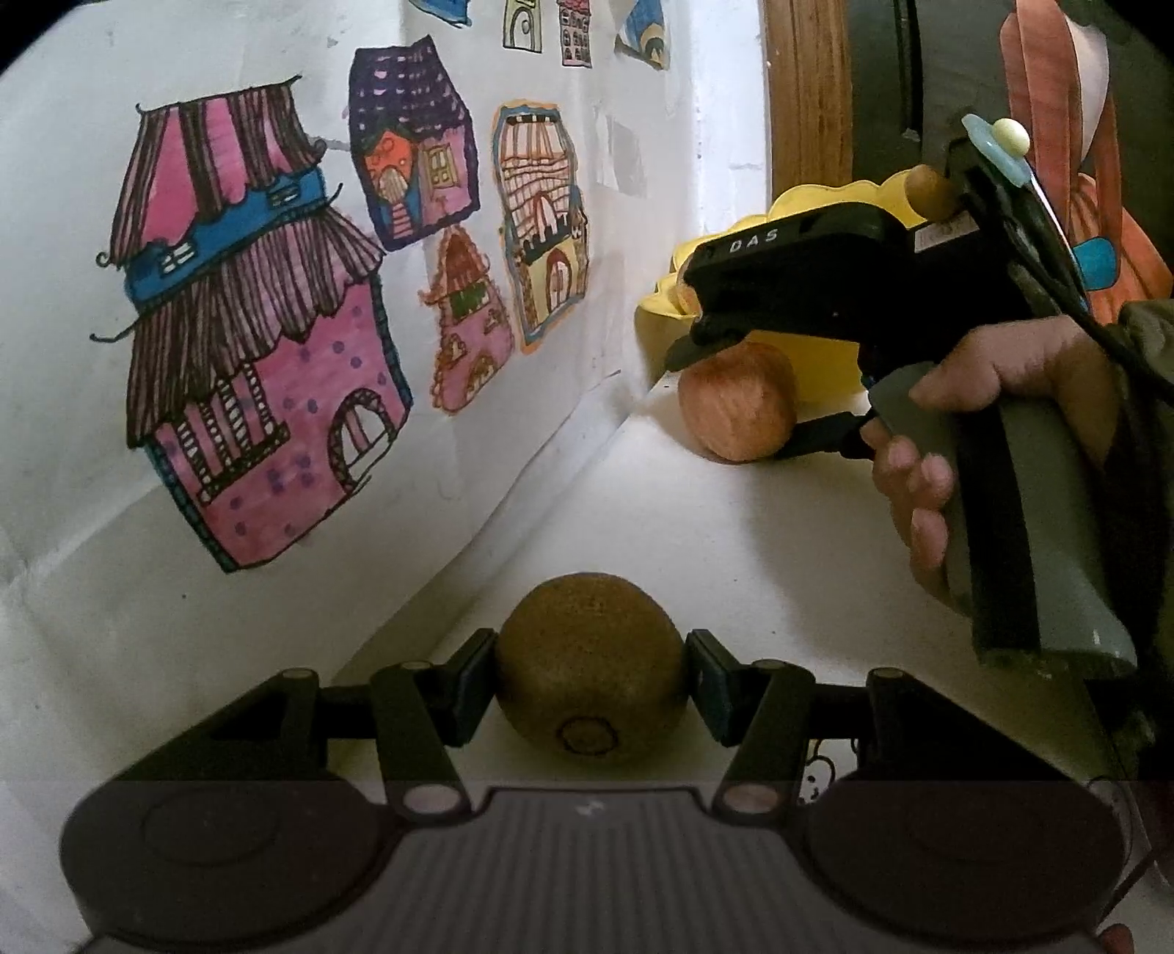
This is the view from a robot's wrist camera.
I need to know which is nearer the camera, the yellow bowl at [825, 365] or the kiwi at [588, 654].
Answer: the kiwi
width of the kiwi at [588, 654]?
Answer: 4.8 centimetres
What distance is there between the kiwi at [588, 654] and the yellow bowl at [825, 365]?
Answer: 24.4 centimetres
